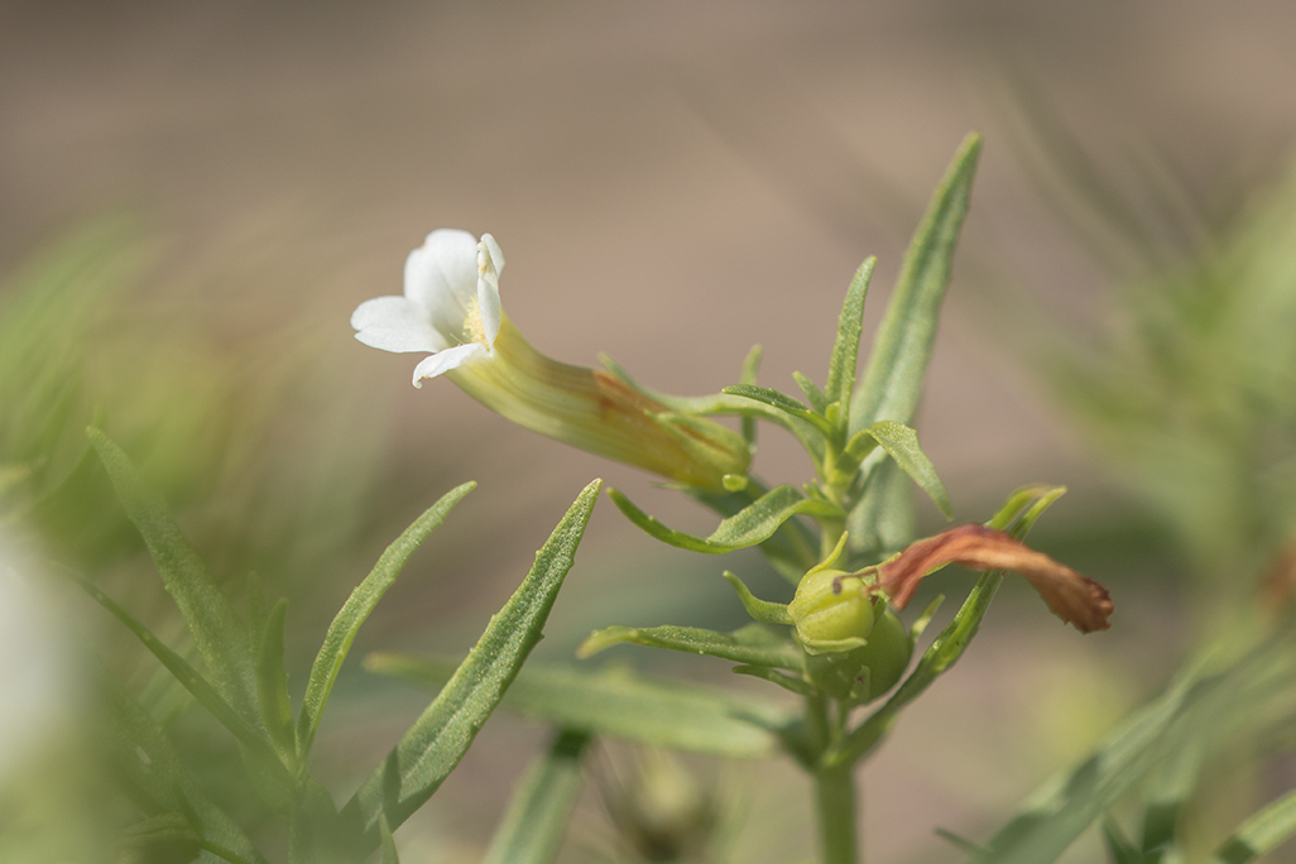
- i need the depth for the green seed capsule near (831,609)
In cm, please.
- The camera is 6.1 centimetres from the green seed capsule near (831,609).
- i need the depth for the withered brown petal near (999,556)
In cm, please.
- It's about 5.7 centimetres away.
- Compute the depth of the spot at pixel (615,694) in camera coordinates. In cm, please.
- Maybe 8.0 centimetres.
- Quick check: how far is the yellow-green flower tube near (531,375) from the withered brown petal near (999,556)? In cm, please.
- Roughly 2.6 centimetres.
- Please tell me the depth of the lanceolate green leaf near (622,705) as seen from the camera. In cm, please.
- 8.0 centimetres from the camera.
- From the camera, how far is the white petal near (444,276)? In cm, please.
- Roughly 7.4 centimetres from the viewpoint.
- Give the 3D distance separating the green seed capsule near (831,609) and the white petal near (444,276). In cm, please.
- Around 2.7 centimetres.
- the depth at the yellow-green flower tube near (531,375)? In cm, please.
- I'd say 7.3 centimetres.
